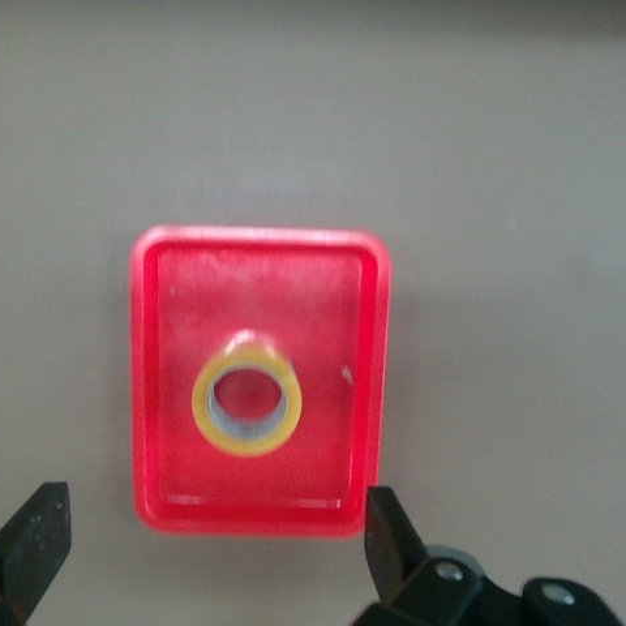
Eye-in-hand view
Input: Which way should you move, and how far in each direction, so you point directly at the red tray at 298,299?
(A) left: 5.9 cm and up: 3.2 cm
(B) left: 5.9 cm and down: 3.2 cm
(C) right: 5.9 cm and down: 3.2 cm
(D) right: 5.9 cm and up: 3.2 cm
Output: D
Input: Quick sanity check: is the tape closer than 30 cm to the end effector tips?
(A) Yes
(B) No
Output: B
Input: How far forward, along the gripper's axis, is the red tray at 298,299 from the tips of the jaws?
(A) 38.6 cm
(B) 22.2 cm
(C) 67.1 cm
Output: A
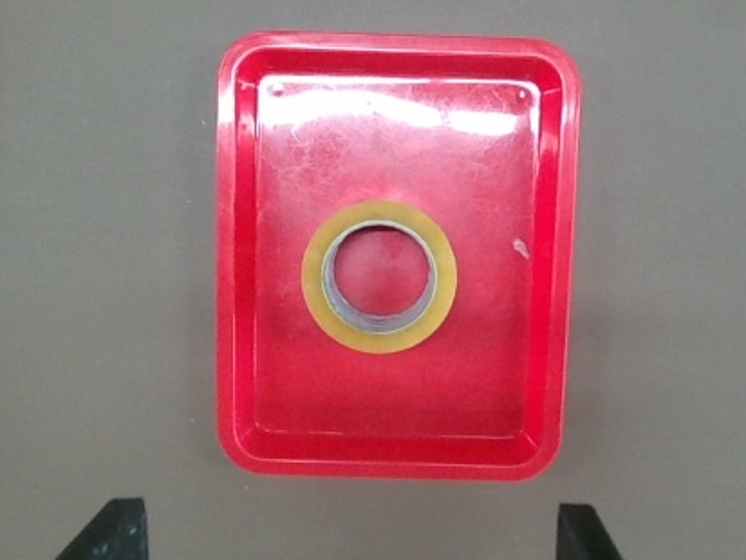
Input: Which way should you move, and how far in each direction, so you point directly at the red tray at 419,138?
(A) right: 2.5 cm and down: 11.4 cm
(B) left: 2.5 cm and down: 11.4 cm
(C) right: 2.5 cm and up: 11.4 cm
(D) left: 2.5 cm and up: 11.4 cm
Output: C
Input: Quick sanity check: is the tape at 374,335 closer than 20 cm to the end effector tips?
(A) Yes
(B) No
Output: B
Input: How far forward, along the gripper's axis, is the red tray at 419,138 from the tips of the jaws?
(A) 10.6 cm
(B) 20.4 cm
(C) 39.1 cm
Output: C
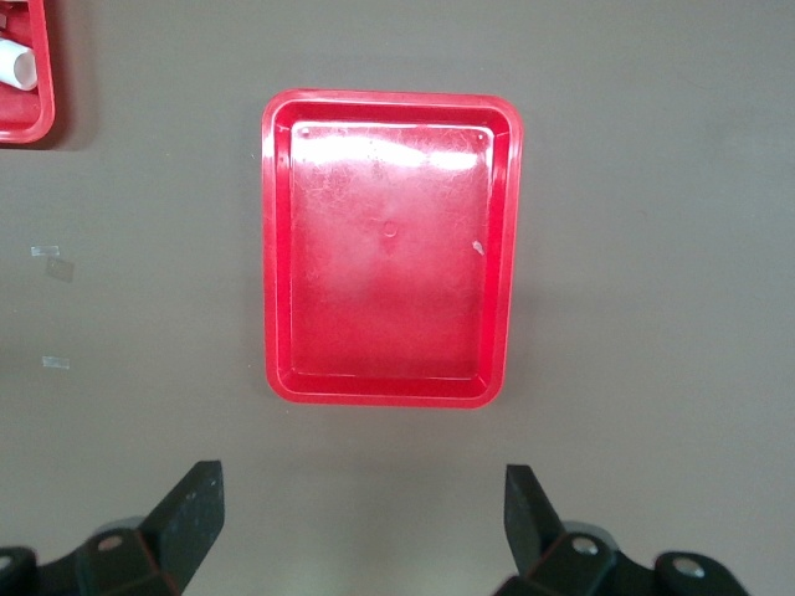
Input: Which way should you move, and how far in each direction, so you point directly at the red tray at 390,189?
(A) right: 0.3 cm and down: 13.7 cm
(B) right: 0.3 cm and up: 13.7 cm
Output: B
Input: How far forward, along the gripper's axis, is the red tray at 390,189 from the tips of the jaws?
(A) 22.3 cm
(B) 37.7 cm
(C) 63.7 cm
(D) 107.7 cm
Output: B
